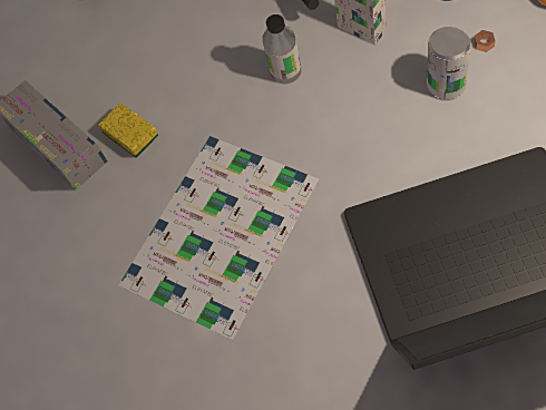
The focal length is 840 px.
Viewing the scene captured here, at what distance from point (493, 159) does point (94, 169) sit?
2.183ft

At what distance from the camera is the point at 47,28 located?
1.60 m

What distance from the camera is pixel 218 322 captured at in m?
1.29

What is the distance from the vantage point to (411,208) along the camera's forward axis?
131.8cm

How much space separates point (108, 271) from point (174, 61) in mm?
410

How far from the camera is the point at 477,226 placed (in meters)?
1.29

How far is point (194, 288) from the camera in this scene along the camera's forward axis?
4.347ft

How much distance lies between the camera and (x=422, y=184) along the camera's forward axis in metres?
1.33

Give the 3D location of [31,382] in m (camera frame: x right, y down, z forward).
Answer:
(-0.364, 0.268, 1.296)

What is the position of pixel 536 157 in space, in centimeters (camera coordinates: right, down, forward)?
(41.9, -7.5, 132.5)

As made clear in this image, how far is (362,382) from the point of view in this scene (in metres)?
1.22

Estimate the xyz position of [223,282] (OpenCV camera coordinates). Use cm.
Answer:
(-7.7, 12.0, 132.2)

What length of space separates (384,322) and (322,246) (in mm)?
159

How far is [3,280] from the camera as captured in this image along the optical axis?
4.524 feet

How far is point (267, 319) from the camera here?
4.219ft
